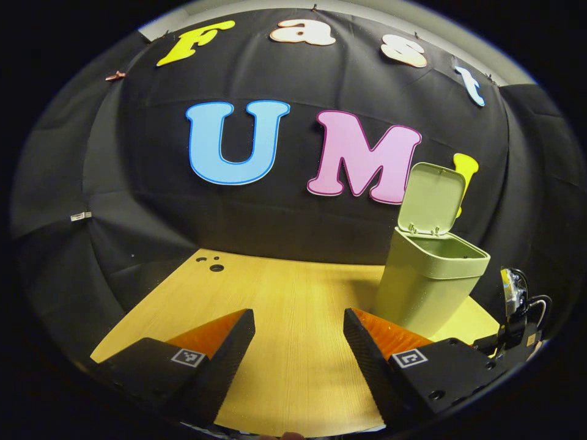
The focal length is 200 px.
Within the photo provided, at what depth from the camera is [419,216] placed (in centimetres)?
43.1

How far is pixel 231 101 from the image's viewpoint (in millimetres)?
467

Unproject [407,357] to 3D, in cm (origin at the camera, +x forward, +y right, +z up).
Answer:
(5.9, 5.4, -7.4)

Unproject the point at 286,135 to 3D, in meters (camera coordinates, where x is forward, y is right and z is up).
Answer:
(0.522, -0.021, 0.280)

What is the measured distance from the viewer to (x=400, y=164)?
546 mm

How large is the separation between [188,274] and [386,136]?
0.836 metres

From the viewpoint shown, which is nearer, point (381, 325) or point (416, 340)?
point (416, 340)

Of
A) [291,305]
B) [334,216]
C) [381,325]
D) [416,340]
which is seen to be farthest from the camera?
[334,216]

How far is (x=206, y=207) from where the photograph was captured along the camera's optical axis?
2.037 ft

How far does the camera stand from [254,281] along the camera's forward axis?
60.7 centimetres

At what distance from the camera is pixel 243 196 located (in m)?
0.607

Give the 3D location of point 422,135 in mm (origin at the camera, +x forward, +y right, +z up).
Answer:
(502, 433, 332)

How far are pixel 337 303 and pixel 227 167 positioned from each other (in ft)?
1.857

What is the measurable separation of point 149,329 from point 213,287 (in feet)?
0.865

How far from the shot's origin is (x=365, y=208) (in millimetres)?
618

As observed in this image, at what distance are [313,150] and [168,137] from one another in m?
0.481

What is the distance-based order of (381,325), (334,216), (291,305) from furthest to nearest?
(334,216)
(291,305)
(381,325)

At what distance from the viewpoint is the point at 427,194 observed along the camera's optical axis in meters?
0.405

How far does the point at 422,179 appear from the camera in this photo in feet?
1.280

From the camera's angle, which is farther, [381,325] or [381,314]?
[381,314]

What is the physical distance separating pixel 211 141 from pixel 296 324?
632 millimetres

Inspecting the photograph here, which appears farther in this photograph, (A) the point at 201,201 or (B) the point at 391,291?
(A) the point at 201,201

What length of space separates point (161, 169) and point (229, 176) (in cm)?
26.6
